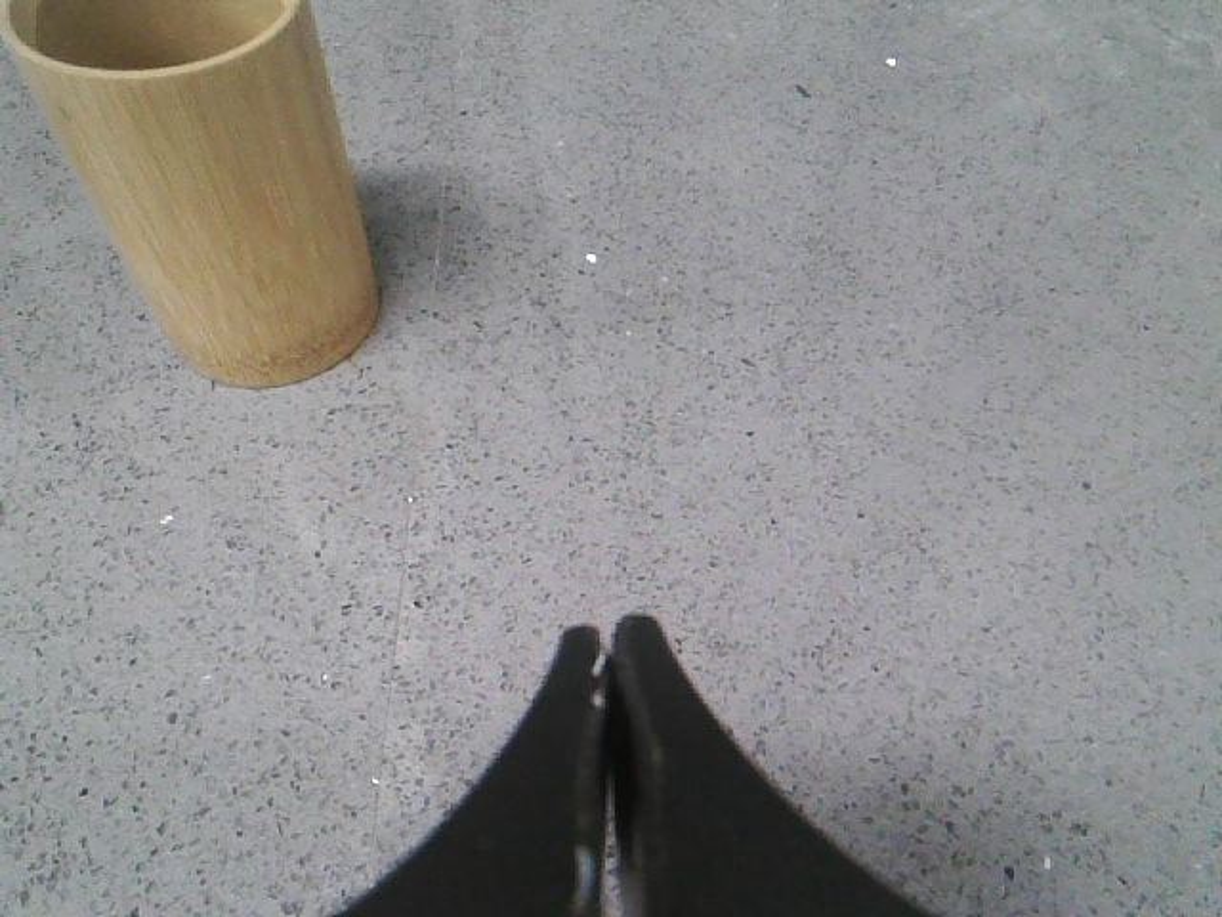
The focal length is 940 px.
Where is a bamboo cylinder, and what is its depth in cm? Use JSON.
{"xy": [201, 182], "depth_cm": 25.6}
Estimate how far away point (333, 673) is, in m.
0.284
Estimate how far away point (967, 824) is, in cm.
26.6
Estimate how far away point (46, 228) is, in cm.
38.3
